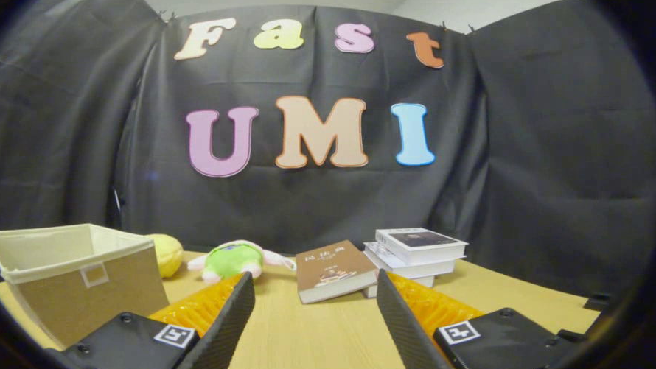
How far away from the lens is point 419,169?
97.8cm

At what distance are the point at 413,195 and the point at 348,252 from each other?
493 millimetres

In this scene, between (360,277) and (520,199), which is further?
(520,199)

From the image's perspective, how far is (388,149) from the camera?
970 millimetres

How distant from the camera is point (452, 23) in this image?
105.8cm

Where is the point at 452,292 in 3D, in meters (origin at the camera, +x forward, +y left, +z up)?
(0.448, -0.286, -0.283)

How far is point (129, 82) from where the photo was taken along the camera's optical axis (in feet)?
2.412

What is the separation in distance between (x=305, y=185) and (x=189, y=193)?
47.8 cm

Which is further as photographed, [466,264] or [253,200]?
[253,200]

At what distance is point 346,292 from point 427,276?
0.191 metres

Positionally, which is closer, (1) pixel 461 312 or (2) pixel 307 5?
(1) pixel 461 312

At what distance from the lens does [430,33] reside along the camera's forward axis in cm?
101.7

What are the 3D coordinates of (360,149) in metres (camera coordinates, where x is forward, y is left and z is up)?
(0.956, -0.129, 0.163)

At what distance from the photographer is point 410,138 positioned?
3.192ft

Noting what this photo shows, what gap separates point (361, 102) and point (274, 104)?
0.361 metres

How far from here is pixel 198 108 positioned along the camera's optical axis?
87.0cm

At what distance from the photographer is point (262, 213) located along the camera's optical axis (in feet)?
2.990
